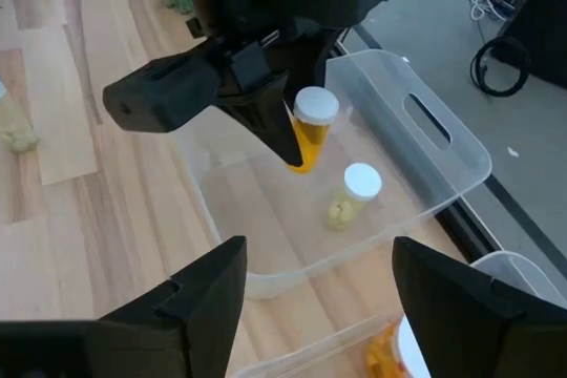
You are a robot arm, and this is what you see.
What distance lies between the medicine bottle at 316,103 and the tips of the gripper in cm? Just the number. -> 12.2
